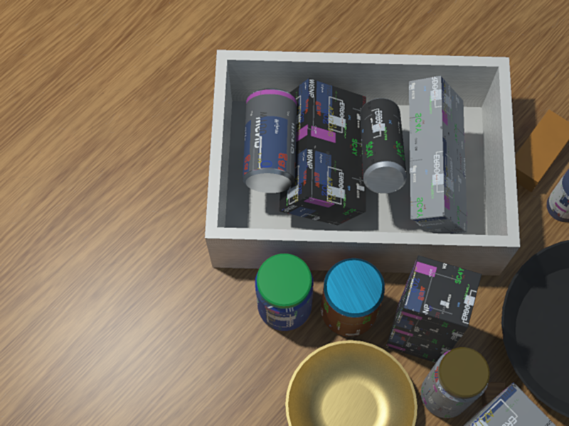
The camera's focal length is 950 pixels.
- Can you measure the point at (292, 138) to the block located at (540, 150)?
- 0.34 m
- Tell me how far it is between the can located at (269, 140) and the box located at (326, 155).
- 0.08 m
- What is the distance between the point at (505, 162) and the point at (360, 397), measured point to point?
- 0.35 m
- Please report the distance between the lens and the point at (232, 171).
- 1.31 m
- If I drew a straight line from the point at (39, 168) to the point at (511, 401), how long would it be?
- 0.71 m
- What's the distance between the point at (232, 171) and the point at (373, 133)?
- 0.22 m
- From this vantage point, how far off is the block located at (540, 150)?
- 1.28 m
